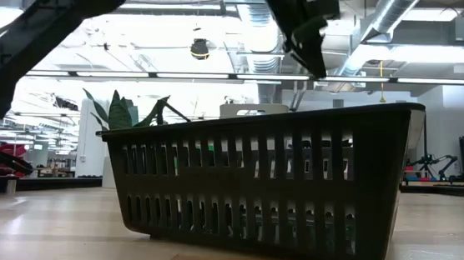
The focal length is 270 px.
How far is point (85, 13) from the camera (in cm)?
42.0
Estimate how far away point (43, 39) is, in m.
0.394
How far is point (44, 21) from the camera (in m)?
0.388
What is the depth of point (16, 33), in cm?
38.0
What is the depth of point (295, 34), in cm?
41.4
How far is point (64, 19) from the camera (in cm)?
39.9
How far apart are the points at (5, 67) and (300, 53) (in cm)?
43.6
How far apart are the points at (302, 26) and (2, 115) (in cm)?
47.2
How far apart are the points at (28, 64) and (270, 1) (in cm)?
38.8
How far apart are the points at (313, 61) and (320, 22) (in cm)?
8.5
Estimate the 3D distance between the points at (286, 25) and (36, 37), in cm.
37.6
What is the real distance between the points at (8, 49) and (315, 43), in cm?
45.3
